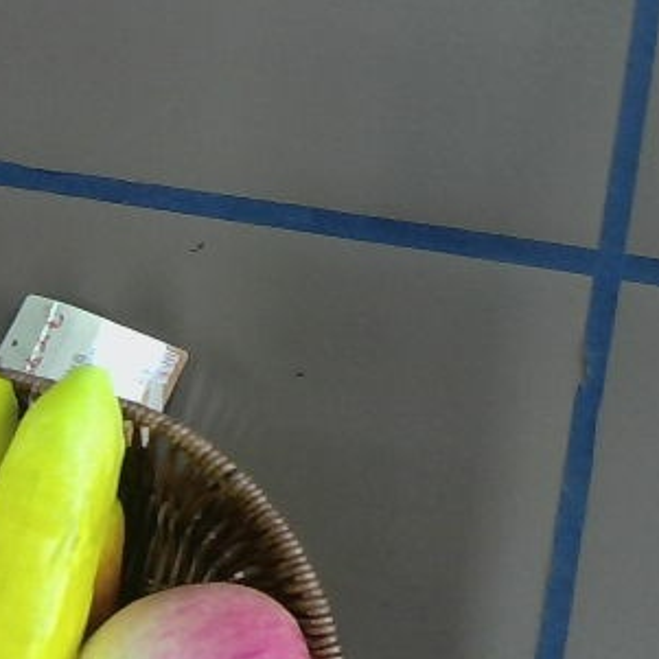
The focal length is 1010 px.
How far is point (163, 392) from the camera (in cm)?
39.2
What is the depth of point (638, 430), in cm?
37.2
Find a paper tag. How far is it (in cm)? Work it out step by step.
Pixel: (55, 338)
Opposite edges: (10, 328), (179, 375)
Span in pixels = √((179 − 10)² + (375 − 328)²) = 175 px
Actual span ≈ 7.1 cm
Distance = focal length × actual span ÷ span in pixels = 1010 × 7.1 ÷ 175 = 41.0 cm
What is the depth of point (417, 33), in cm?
39.8
